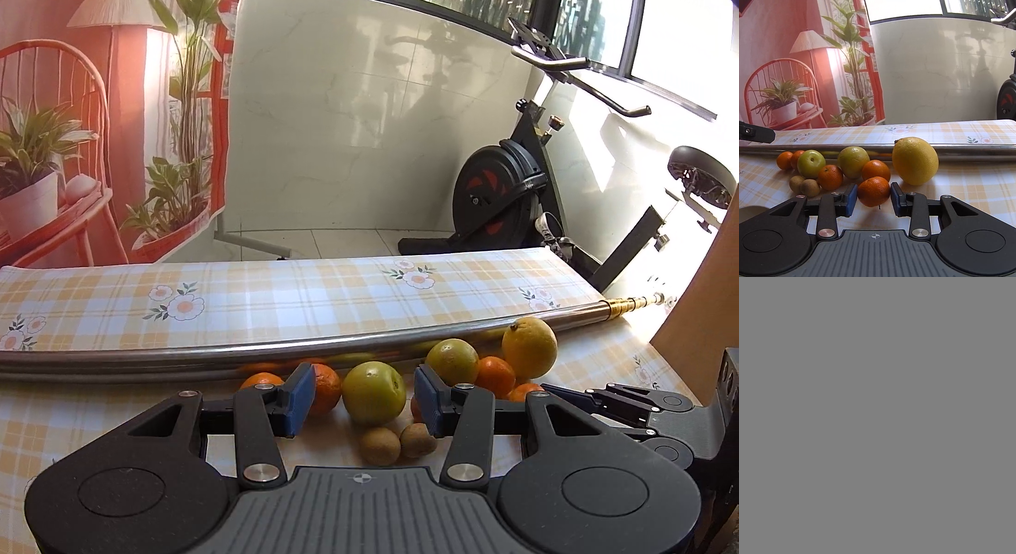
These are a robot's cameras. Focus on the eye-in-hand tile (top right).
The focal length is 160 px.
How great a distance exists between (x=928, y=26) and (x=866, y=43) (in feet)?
1.684

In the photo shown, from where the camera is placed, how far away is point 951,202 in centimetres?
7.7

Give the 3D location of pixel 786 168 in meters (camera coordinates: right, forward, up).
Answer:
(-0.179, 0.270, -0.056)

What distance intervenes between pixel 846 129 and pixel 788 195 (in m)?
0.244

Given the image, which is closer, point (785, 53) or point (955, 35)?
point (785, 53)

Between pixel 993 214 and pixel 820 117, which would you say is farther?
pixel 820 117

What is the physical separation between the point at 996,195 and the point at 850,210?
0.576 feet

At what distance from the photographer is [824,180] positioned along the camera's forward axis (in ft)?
0.670

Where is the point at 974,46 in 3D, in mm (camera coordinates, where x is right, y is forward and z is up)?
(771, 932, 749)

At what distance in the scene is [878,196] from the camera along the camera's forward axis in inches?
5.14

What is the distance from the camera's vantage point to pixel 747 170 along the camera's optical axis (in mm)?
302

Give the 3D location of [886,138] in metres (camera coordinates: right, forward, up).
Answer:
(0.019, 0.329, -0.001)

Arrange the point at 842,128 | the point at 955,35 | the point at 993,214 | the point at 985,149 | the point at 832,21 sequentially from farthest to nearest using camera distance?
the point at 955,35, the point at 832,21, the point at 842,128, the point at 985,149, the point at 993,214

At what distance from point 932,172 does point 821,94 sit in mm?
827

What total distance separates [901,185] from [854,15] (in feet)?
3.660

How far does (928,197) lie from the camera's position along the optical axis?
17.5 centimetres

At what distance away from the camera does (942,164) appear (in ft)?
0.732

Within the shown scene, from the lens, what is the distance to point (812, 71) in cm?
76.7

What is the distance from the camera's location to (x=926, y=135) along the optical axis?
0.318 meters

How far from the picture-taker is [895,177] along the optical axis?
0.218m

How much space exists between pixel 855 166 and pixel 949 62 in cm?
122.4

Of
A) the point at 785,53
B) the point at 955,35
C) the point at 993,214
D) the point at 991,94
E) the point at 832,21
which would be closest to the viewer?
the point at 993,214
